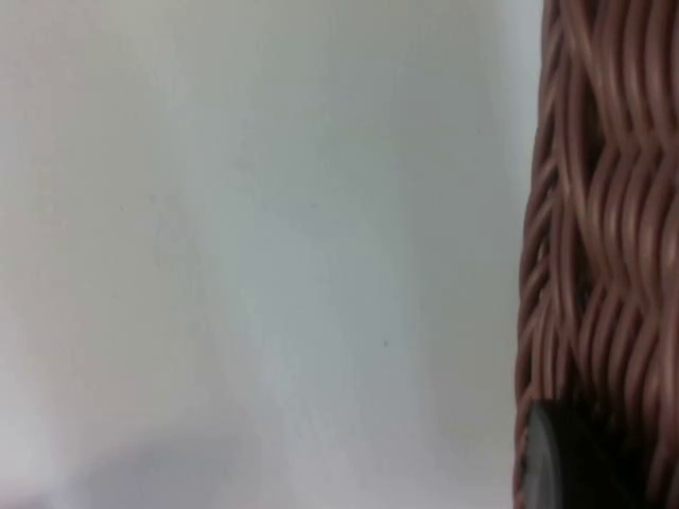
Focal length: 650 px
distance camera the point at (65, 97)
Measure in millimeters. 227
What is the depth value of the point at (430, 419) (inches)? 11.0
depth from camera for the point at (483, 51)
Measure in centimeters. 29.0
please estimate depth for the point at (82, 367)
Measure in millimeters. 229
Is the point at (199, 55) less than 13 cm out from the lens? No
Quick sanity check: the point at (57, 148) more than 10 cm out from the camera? Yes
